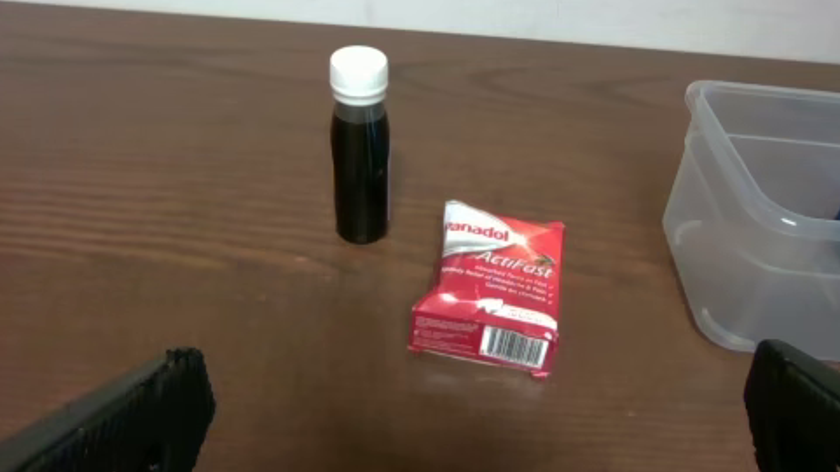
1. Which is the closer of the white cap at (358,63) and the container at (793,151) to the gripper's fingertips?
The white cap
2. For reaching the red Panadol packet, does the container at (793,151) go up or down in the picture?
Down
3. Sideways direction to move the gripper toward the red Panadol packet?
Right
